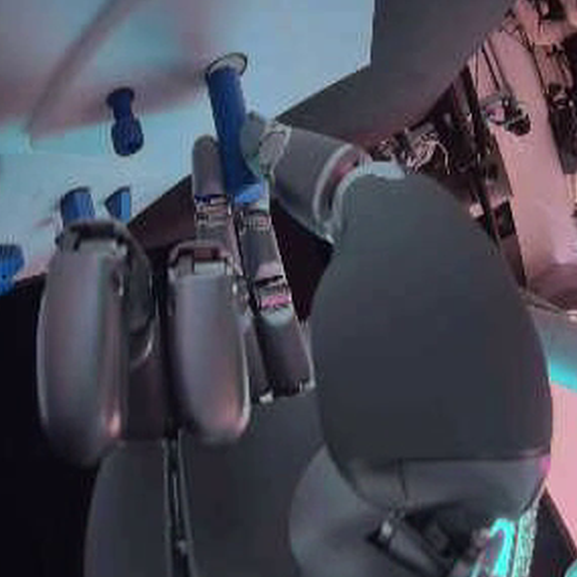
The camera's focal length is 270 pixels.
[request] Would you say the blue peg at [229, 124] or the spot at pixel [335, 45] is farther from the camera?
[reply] The spot at pixel [335, 45].
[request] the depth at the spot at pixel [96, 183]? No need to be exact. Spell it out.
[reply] Fifteen centimetres.
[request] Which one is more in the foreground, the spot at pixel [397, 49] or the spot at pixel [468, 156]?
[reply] The spot at pixel [397, 49].
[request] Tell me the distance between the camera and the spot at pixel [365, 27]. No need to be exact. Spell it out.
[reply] Thirteen centimetres.
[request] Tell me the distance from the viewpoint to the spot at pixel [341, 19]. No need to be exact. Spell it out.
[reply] Twelve centimetres.
